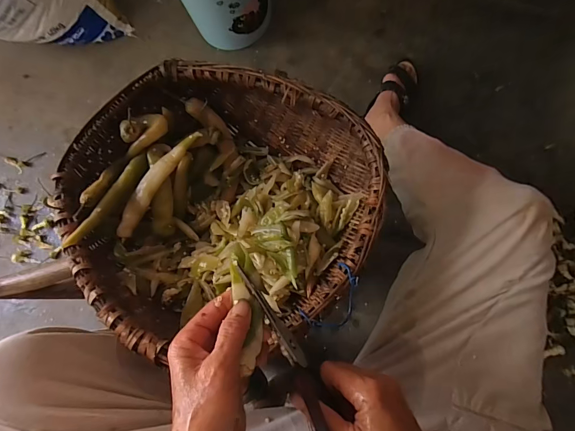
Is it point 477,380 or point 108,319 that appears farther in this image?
point 477,380

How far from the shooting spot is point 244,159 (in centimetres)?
49.7

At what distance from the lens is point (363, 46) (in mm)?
894

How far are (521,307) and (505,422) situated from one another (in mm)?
127

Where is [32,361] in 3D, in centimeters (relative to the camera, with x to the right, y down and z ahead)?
(-23.5, 13.5, 31.4)

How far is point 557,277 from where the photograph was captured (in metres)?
0.795

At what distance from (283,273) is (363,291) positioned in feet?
1.527

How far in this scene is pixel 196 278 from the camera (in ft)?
1.414

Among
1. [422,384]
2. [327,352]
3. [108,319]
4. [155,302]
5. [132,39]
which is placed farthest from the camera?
[132,39]

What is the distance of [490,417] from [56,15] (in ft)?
3.793

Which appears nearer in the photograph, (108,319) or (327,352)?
(108,319)

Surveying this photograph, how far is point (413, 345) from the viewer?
0.411 metres

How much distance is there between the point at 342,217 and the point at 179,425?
28.2cm

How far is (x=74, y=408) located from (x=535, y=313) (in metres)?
0.502

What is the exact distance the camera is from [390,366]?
0.406 meters

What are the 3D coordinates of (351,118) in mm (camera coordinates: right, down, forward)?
(74, -113, 415)

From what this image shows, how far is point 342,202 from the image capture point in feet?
1.474

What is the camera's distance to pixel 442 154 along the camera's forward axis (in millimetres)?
590

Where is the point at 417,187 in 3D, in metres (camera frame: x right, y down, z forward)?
(0.212, -0.045, 0.589)

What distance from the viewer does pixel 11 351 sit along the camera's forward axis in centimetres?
31.0

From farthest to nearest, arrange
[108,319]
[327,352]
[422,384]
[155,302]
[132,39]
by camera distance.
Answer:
1. [132,39]
2. [327,352]
3. [155,302]
4. [422,384]
5. [108,319]

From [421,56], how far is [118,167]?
76.0 centimetres

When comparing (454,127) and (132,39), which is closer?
(454,127)
